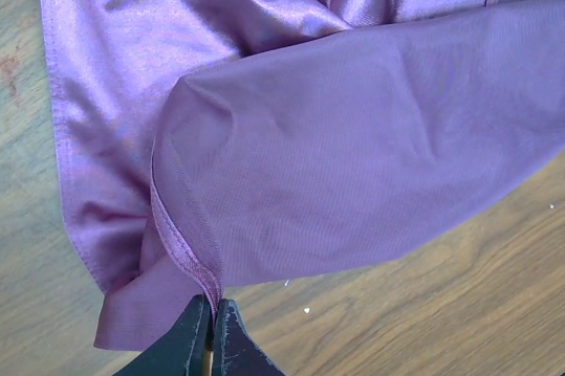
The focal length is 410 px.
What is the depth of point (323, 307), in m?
0.284
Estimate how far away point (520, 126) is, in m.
0.258
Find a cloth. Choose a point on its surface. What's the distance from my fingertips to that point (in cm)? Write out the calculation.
Where the fingertips would meet: pixel (214, 305), depth ≈ 14.8 cm
Cloth: pixel (255, 132), depth ≈ 23.4 cm
Forward = object depth - fingertip depth = 23.4 - 14.8 = 8.6 cm
Right of the fingertips ≈ 1.8 cm
Down from the fingertips ≈ -8.5 cm
Straight-line distance = sqrt(forward^2 + right^2 + down^2) = sqrt(8.6^2 + 1.8^2 + (-8.5)^2) = 12.2 cm
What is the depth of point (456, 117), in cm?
24.6
